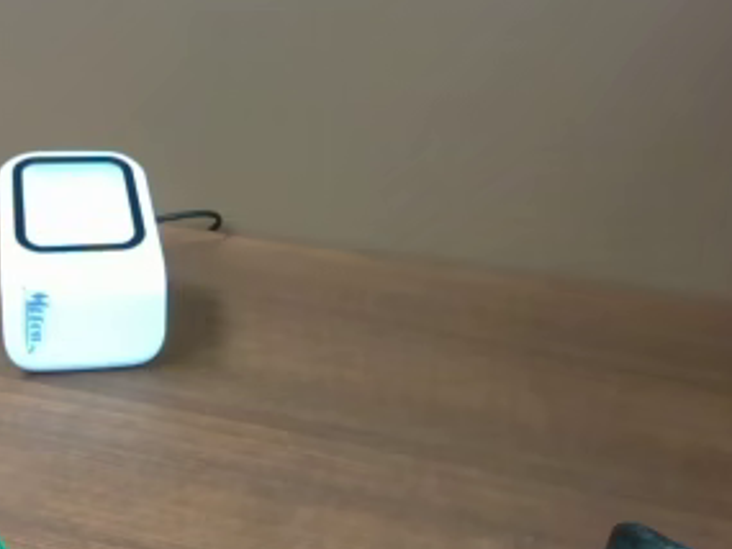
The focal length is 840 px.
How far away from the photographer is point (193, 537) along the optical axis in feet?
1.142

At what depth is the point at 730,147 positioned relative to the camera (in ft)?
1.986

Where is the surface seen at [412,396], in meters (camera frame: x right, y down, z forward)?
(0.023, 0.067, 0.473)

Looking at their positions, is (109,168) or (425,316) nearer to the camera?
(109,168)

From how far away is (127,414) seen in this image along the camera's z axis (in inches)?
16.25

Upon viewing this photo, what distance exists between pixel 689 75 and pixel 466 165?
0.487 ft

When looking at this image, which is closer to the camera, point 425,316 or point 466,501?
point 466,501

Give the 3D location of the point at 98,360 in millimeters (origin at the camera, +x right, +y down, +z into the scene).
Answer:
(-146, 47, 439)

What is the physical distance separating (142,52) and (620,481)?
0.407 m

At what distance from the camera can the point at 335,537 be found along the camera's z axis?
36.5 centimetres

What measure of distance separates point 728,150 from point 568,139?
101mm

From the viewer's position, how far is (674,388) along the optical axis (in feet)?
1.732

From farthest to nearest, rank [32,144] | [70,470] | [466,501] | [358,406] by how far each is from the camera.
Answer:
[32,144] → [358,406] → [466,501] → [70,470]

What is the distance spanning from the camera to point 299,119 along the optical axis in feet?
1.967

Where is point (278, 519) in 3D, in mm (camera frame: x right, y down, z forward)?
(-39, 108, 368)

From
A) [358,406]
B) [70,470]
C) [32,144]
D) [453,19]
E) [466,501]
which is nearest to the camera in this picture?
[70,470]

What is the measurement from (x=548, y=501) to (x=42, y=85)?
443 millimetres

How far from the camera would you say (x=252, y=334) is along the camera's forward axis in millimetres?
504

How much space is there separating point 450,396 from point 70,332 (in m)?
0.211

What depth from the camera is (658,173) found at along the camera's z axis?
0.613 meters

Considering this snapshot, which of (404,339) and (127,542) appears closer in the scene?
(127,542)

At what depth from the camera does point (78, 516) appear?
13.57 inches

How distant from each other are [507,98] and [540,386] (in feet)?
0.661
